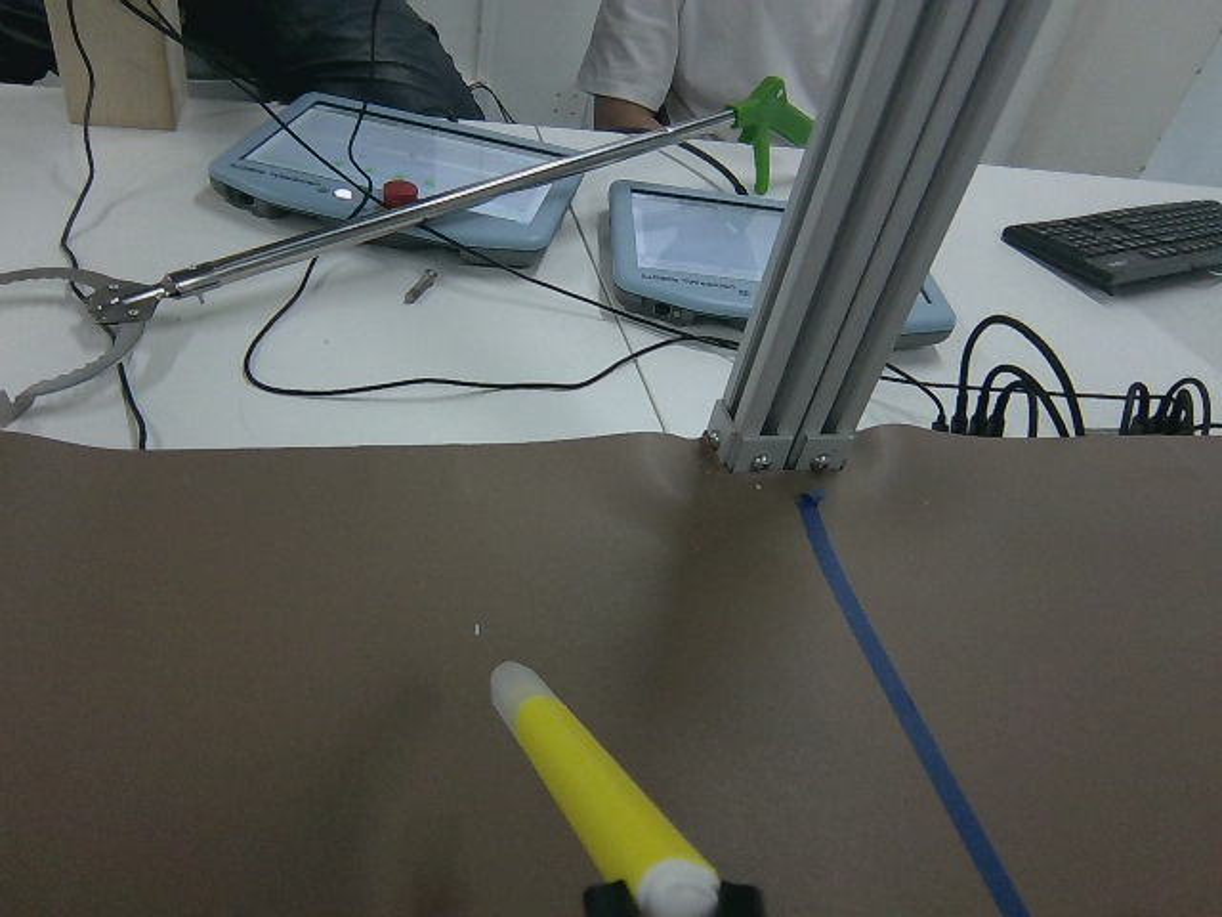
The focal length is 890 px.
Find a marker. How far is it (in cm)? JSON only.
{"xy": [634, 845], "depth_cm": 14.5}
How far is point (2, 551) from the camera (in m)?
0.325
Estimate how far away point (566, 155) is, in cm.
87.3
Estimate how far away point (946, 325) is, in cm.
75.3
